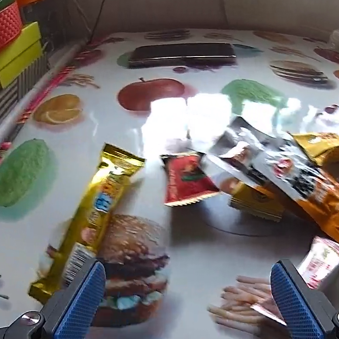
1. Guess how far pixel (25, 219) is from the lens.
0.196 metres.
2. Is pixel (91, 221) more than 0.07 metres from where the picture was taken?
Yes.
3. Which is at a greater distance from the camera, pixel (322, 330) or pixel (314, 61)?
Pixel (314, 61).
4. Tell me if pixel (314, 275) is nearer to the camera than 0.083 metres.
No.
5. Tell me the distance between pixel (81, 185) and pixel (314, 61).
0.421 metres.
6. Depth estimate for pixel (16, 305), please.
0.145 metres.
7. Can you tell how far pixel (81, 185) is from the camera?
0.217 metres.
